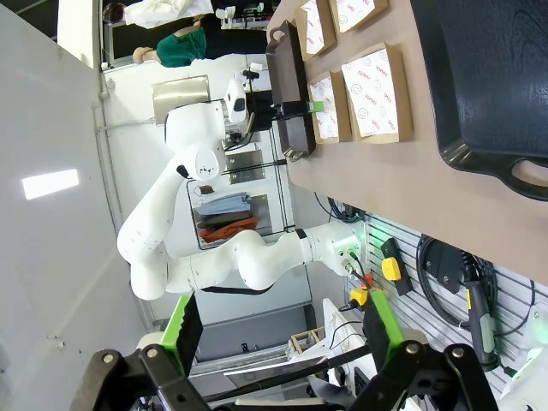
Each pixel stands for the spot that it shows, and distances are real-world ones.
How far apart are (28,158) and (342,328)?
2.76 metres

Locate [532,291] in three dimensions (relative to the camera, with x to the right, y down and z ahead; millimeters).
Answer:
(404, 124, 356)

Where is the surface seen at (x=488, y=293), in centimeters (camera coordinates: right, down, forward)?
(37.8, 14.3, 44.6)

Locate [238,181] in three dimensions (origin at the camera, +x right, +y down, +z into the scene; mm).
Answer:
(-524, -436, 4386)

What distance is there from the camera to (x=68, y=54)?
9.379ft

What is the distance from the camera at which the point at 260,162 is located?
14.457ft

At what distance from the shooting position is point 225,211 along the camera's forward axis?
4305 mm

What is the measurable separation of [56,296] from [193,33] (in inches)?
105.01

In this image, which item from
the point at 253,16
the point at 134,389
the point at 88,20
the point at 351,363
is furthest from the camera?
the point at 88,20

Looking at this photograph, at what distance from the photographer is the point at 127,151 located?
4027 millimetres

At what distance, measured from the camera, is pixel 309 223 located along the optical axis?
12.732 feet

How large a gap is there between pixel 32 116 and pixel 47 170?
55.1cm

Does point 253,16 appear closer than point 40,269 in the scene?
No

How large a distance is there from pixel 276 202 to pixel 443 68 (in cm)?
418.7

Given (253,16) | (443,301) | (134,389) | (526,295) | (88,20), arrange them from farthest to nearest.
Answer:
(88,20) > (253,16) > (443,301) > (526,295) > (134,389)

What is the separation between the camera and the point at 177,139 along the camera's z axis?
615mm

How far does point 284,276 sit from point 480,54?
4445mm

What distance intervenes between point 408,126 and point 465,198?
139 mm

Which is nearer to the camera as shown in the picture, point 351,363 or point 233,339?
point 351,363

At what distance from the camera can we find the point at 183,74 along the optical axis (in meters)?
4.04

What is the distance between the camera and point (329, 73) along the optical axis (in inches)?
22.71

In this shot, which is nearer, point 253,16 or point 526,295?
point 526,295

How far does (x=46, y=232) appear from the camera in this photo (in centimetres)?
225.4
